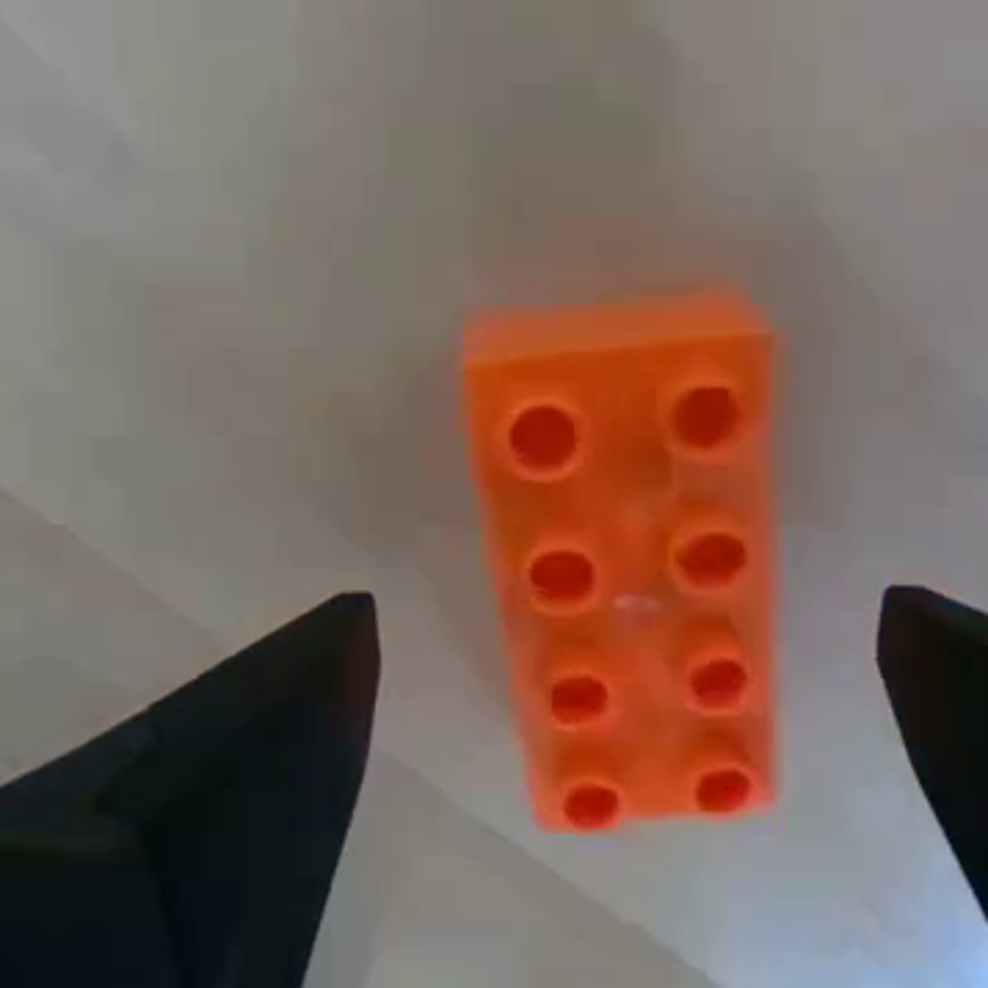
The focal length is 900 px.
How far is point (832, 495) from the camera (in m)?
0.12
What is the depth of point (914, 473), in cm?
11.3
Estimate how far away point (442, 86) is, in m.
0.09
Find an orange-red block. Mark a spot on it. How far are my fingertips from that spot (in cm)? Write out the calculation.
Where the fingertips would meet: at (636, 638), depth ≈ 10.9 cm
Orange-red block: at (619, 558), depth ≈ 10.2 cm
Ahead = object depth − fingertip depth = 10.2 − 10.9 = -0.7 cm
Right of the fingertips ≈ -0.3 cm
Down from the fingertips ≈ -1.0 cm
Total distance = √(ahead² + right² + down²) = √((-0.7)² + (-0.3)² + (-1.0)²) = 1.3 cm
